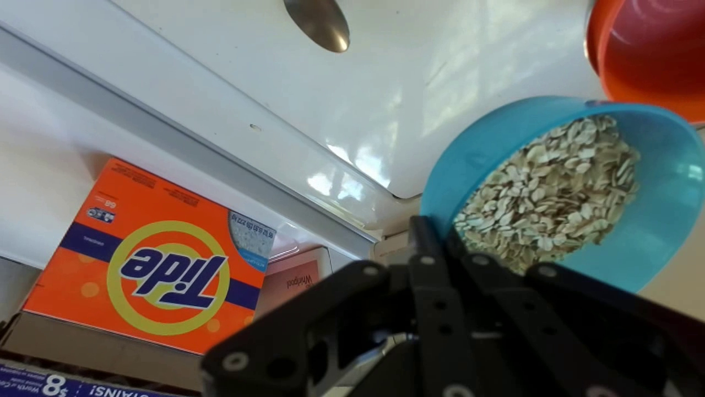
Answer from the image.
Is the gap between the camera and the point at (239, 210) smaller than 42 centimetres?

no

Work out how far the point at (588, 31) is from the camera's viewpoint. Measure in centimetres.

Its depth is about 18.8 centimetres.

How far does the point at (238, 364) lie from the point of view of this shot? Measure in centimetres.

Estimated at 8.4 centimetres.

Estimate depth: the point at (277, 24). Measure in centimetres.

The camera is 28.5 centimetres from the point at (277, 24).

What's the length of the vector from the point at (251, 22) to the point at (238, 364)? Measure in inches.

The distance is about 10.3 inches.

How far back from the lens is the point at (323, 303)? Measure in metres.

The depth is 0.104 metres.

